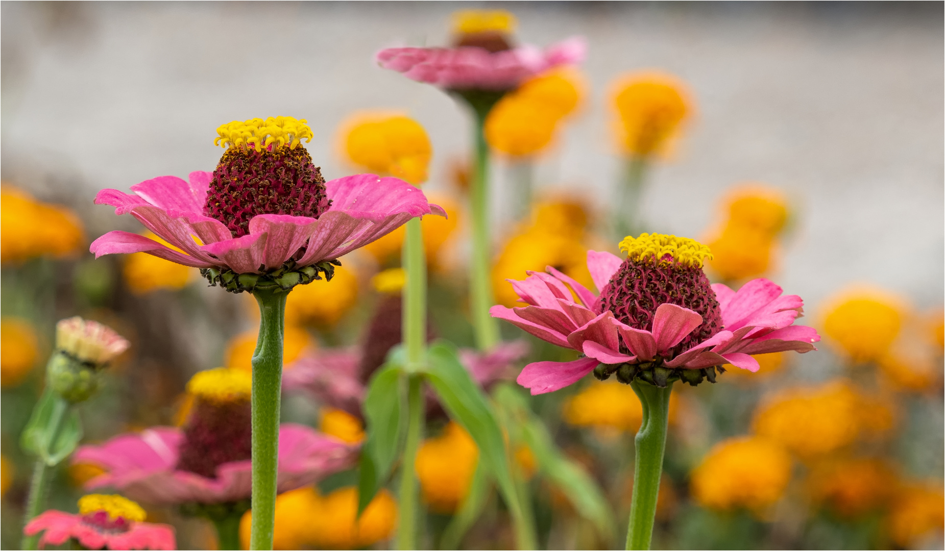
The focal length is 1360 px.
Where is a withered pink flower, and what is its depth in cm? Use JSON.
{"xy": [654, 319], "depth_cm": 23.9}
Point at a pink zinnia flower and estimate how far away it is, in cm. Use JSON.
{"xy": [260, 211], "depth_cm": 23.9}
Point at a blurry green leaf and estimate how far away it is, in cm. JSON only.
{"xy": [473, 417], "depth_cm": 30.8}
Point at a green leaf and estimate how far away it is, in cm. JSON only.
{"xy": [558, 462], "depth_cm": 39.7}
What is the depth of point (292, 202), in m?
0.240
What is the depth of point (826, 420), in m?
0.484
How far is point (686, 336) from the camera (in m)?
0.243
